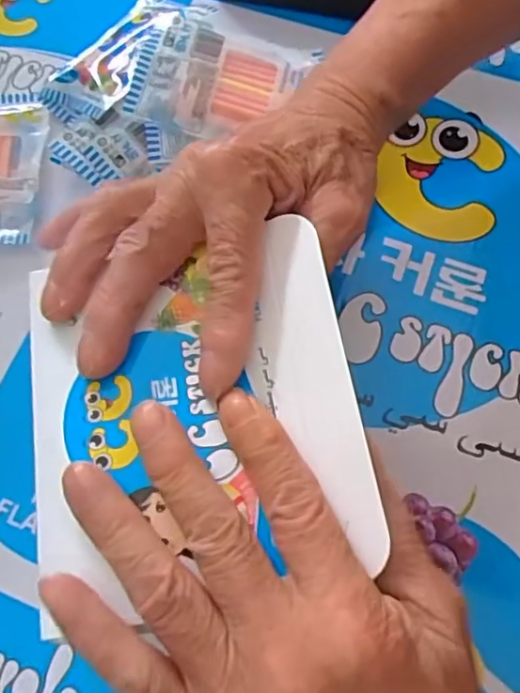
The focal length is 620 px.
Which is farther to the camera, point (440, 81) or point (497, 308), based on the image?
point (497, 308)

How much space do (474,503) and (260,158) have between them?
0.614 ft

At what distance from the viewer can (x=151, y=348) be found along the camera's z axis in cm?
23.9

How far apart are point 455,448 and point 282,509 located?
0.134 metres

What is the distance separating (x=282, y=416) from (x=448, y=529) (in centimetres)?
11.8

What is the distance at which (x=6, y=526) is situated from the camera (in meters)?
0.293

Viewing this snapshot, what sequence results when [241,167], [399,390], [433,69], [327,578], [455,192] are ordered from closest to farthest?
[327,578]
[241,167]
[433,69]
[399,390]
[455,192]

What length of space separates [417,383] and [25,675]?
224mm

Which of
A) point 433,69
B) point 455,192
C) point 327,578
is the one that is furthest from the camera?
point 455,192

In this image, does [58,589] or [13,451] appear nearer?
[58,589]

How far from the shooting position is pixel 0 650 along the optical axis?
0.909ft

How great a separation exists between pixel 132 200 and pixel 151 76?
0.106 metres

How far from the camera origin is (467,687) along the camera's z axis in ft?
0.656

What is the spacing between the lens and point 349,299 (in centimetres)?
32.8

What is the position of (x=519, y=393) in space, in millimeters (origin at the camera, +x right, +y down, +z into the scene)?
(129, 23, 312)

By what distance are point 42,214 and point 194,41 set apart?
0.412 feet

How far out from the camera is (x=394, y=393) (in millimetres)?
313

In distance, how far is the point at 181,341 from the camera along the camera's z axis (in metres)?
0.241

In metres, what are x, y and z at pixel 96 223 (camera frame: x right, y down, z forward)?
(-0.065, -0.050, 0.242)

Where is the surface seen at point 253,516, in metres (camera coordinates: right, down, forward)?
(-0.002, 0.059, 0.219)

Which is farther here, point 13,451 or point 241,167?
point 13,451

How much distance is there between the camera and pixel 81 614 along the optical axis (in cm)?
19.3

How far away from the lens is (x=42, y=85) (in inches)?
14.38
